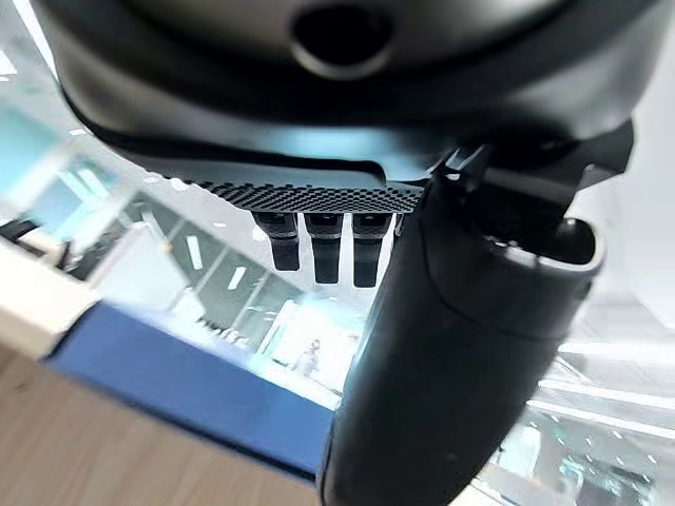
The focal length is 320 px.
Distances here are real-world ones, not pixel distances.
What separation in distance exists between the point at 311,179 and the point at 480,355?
0.05 metres

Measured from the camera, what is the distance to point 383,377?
0.08 m

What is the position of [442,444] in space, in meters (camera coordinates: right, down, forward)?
(0.021, 0.042, 0.076)

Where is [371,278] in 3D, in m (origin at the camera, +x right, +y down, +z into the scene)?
(0.011, 0.007, 0.185)

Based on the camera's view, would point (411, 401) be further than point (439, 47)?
Yes

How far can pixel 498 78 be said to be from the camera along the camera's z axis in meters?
0.05

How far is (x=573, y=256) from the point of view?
6.0cm

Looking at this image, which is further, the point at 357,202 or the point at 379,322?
the point at 357,202

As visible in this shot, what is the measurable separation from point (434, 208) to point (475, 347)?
0.097 feet

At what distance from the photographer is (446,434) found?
2.97 inches

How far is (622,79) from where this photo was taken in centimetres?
4.8

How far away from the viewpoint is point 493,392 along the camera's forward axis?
0.07m

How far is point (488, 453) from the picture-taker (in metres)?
0.08

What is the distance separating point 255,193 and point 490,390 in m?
0.08

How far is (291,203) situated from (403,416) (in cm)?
6.7

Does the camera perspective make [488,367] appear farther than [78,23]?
Yes

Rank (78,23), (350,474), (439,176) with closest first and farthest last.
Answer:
(78,23), (439,176), (350,474)

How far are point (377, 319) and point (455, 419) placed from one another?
0.093 feet

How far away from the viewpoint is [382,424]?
0.261 feet

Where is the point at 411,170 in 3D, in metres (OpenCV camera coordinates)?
(0.012, -0.019, 0.064)

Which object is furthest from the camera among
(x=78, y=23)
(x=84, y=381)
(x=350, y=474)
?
(x=84, y=381)

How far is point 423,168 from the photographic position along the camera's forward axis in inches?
2.47

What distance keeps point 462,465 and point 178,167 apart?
9.2 cm
